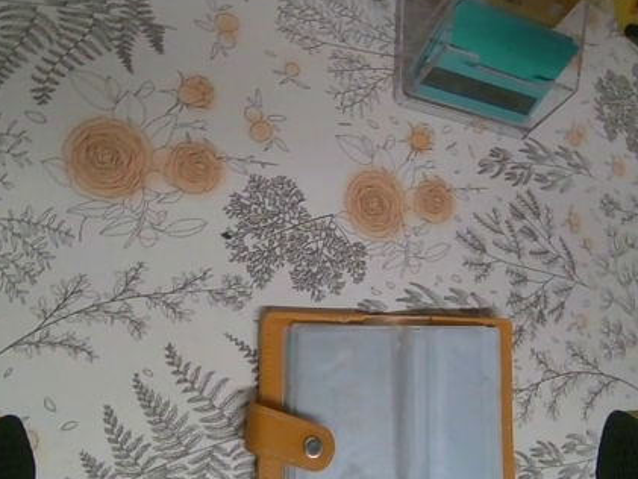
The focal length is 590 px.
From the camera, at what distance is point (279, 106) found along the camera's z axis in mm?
319

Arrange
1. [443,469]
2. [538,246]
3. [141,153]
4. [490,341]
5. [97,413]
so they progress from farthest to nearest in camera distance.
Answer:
1. [538,246]
2. [490,341]
3. [443,469]
4. [141,153]
5. [97,413]

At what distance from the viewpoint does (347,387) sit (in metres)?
0.304

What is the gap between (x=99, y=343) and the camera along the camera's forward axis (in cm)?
26.2

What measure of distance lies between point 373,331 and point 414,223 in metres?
0.072

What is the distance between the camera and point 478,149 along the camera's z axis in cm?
38.0

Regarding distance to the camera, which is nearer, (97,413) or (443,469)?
(97,413)

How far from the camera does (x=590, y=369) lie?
15.69 inches

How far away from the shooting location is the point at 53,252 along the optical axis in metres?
0.258

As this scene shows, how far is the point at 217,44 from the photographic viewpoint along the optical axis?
12.11 inches

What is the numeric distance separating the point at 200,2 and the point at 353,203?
13.6 centimetres

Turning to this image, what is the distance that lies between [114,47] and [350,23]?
0.140 m

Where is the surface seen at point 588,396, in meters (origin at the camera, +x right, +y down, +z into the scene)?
(0.178, 0.103, 0.394)

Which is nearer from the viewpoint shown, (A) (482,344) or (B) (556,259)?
(A) (482,344)

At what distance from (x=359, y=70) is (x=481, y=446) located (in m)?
0.226

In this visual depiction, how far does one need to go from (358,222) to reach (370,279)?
33 mm

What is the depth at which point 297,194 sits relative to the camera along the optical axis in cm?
31.7

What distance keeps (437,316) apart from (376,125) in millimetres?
117

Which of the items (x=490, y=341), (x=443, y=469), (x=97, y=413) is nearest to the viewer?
(x=97, y=413)

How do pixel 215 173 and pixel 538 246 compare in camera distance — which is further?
pixel 538 246

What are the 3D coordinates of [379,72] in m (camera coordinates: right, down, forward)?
(0.036, -0.100, 0.353)

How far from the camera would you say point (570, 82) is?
0.425 meters

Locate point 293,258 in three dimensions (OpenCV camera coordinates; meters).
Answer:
(-0.014, 0.010, 0.311)
